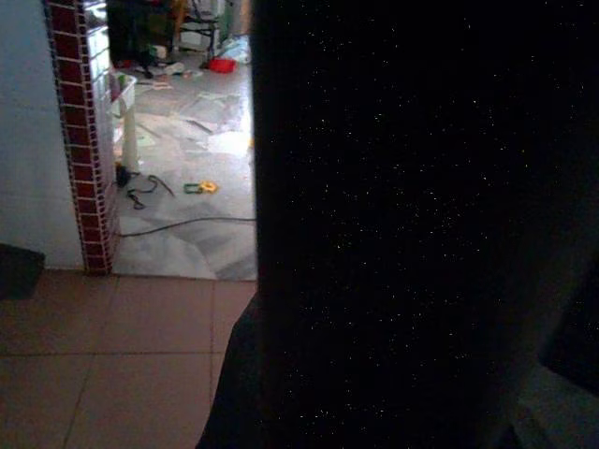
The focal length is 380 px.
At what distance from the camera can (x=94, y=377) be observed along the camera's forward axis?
0.880m

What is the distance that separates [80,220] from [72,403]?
0.457 metres

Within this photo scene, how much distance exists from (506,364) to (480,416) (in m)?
0.012

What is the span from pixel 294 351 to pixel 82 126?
3.305ft

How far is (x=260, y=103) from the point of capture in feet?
0.199

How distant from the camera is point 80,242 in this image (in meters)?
1.071

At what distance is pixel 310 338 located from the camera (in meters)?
0.064

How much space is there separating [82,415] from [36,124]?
0.666 meters

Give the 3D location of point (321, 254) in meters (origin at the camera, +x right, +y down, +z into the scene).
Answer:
(0.003, 0.006, 0.059)

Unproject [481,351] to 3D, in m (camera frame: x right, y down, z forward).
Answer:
(0.031, 0.022, 0.064)

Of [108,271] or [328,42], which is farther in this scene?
[108,271]

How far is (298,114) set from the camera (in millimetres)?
57

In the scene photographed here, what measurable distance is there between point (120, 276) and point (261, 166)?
1223 mm

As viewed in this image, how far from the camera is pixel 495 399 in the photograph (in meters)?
0.069

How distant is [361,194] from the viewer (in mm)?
57

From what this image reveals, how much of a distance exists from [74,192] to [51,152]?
10.9 centimetres

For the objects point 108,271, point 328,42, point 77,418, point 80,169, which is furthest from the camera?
point 108,271

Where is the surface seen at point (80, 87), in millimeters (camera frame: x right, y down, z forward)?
(-498, -297, 851)

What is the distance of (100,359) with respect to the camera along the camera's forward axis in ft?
3.013

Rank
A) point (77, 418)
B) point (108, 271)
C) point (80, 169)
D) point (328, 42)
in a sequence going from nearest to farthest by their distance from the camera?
point (328, 42)
point (77, 418)
point (80, 169)
point (108, 271)

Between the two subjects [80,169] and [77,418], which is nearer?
[77,418]

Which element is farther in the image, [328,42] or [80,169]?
[80,169]

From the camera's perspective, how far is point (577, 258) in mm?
58
